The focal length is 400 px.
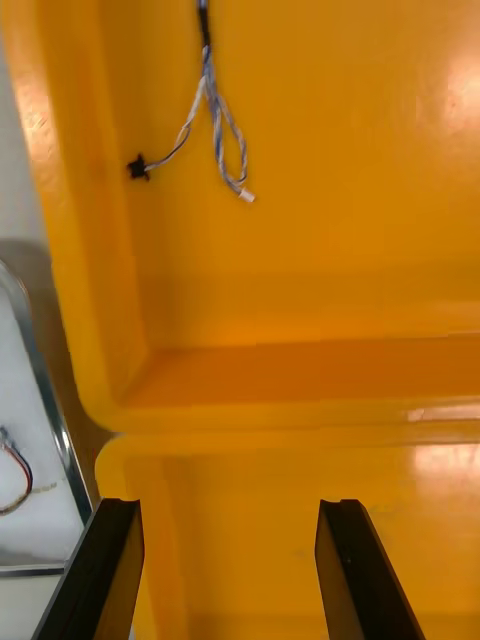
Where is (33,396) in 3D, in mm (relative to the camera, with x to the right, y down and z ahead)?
(-136, 53, 270)

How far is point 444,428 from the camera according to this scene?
0.662 feet

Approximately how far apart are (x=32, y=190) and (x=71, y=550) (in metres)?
0.268

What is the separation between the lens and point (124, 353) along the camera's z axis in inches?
8.88

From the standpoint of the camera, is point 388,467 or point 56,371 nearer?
point 56,371

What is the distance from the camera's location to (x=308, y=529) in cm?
31.2

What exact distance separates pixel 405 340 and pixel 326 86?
15.7cm

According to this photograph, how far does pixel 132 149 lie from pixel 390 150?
145mm

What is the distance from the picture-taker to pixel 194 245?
23.9 cm

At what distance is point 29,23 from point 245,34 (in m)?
0.105

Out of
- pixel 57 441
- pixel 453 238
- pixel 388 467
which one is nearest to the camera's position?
pixel 453 238

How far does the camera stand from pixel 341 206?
0.751ft

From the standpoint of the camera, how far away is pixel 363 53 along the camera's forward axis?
0.203 metres

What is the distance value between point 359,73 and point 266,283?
12.4cm

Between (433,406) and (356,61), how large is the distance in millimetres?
183

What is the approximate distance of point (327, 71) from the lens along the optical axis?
0.677 feet

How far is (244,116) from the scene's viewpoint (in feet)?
0.706

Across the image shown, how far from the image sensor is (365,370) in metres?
0.224

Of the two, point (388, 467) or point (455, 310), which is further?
point (388, 467)

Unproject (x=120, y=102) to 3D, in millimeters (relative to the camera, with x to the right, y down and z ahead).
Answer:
(-61, -119, 214)

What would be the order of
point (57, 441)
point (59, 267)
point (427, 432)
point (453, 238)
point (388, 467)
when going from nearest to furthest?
point (59, 267) → point (427, 432) → point (453, 238) → point (57, 441) → point (388, 467)

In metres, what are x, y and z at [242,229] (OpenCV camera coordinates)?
(0.007, -0.054, 0.235)

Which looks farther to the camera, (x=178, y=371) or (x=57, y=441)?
(x=57, y=441)
